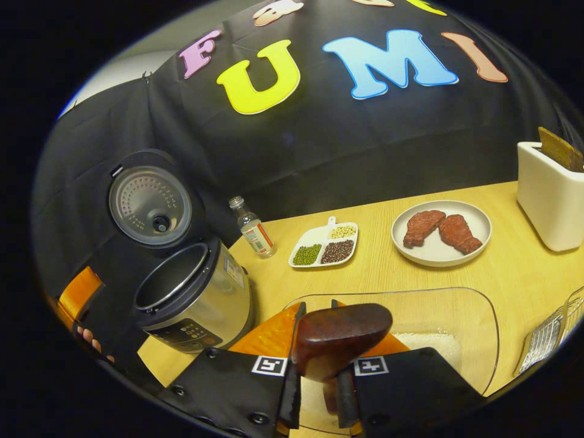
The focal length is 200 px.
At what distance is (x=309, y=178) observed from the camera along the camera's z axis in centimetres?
64.3

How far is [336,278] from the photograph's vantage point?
355mm

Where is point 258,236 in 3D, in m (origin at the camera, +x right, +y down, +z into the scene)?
(-0.093, 0.055, 0.526)

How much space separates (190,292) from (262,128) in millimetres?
590

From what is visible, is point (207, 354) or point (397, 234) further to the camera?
point (397, 234)

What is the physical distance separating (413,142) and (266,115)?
473 mm

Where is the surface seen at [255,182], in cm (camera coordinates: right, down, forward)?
(-14.2, -15.5, 72.2)

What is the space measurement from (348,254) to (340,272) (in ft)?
0.158

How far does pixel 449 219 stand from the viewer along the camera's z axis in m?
0.314

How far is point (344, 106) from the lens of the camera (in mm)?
471

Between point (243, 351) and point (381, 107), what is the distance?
63.2 centimetres

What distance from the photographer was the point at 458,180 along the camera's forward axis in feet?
1.435

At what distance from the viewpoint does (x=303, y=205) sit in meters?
0.711

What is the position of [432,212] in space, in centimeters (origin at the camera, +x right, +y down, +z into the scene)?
(32.0, -2.1, 36.3)

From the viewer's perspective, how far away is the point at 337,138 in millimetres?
535

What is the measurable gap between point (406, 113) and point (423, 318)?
57.1cm

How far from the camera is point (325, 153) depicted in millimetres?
576

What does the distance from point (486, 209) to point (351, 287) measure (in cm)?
39.3

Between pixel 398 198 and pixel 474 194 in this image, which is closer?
pixel 474 194

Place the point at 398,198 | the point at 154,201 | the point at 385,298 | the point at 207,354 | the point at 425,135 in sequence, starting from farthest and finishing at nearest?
the point at 398,198 > the point at 425,135 > the point at 154,201 > the point at 385,298 > the point at 207,354

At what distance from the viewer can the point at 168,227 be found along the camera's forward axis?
14.85 inches

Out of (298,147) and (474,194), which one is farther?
(298,147)

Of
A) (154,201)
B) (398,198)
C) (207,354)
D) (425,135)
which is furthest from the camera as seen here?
(398,198)
